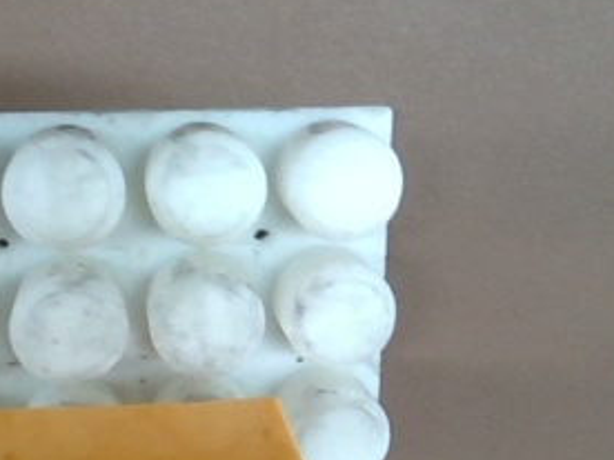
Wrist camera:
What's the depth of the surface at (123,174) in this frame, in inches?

7.9 inches

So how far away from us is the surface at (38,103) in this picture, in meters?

0.198 meters

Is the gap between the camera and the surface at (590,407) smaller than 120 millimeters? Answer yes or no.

no

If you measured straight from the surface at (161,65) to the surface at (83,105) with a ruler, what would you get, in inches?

0.8 inches

